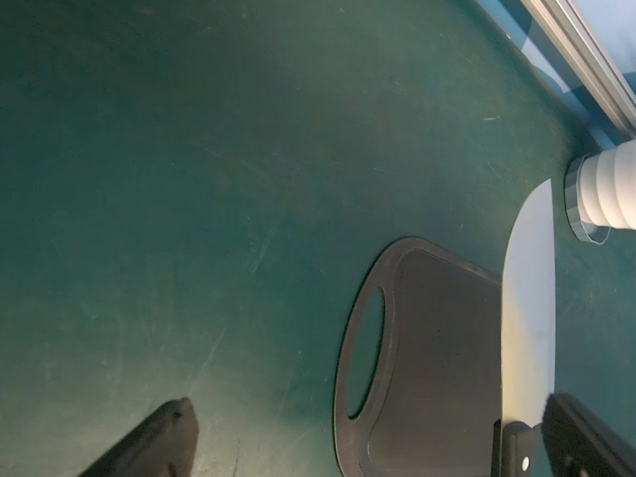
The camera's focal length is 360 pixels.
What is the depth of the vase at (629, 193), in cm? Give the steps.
True size ≈ 10.7 cm
Opposite edges: (621, 144), (635, 229)
Size in the image = √((635 − 621)² + (229 − 144)²) = 86 px
Distance from the camera = focal length × true size / size in the image = 360 × 10.7 / 86 = 44.8 cm
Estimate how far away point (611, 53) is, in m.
0.466
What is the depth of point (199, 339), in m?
0.220
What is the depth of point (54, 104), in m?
0.187
